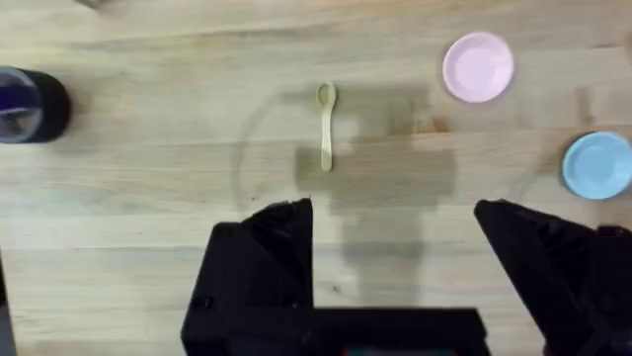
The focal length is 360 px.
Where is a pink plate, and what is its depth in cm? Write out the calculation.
Location: (479, 57)
Edges: (443, 67), (513, 67)
Size in pixels = 513 - 443 = 70 px
True size ≈ 7.9 cm
Distance from the camera = focal length · true size / size in pixels = 360 · 7.9 / 70 = 40.6 cm
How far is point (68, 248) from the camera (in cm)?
50.3
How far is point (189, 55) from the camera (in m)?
0.46
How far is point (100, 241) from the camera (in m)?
0.50
